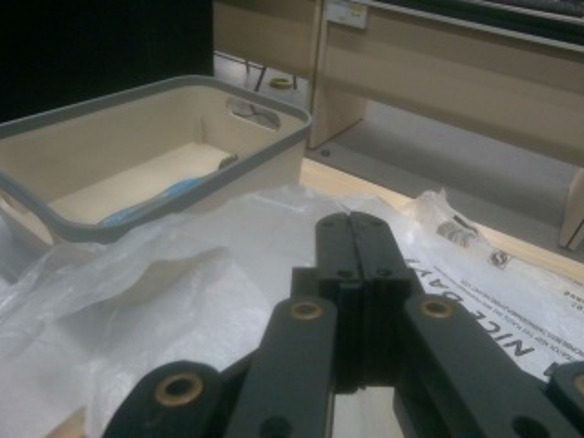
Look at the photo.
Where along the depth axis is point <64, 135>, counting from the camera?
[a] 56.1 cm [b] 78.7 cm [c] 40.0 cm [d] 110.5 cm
c
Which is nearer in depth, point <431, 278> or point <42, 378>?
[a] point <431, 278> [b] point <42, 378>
b
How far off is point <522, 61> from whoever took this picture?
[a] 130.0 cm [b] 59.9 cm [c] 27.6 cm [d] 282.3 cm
a
